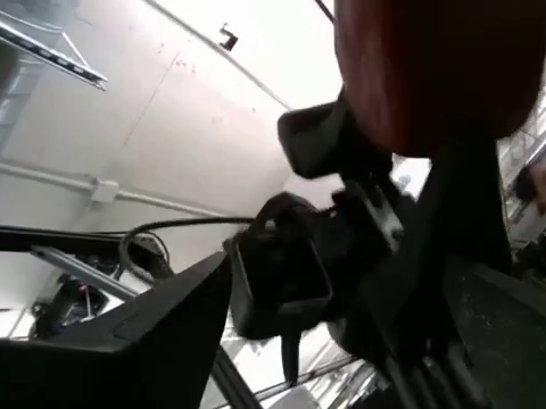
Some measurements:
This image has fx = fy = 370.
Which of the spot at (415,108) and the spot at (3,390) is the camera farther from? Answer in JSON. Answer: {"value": "spot at (415,108)"}
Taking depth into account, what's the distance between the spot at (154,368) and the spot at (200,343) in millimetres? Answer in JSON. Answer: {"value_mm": 20}
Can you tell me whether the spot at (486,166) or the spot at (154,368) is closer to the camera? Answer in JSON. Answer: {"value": "spot at (154,368)"}
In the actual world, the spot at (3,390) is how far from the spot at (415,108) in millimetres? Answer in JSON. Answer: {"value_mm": 98}
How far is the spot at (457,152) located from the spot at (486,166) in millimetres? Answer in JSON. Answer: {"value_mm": 10}
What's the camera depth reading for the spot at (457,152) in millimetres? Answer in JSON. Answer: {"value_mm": 99}
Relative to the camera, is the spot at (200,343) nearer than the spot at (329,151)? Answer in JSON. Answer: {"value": true}
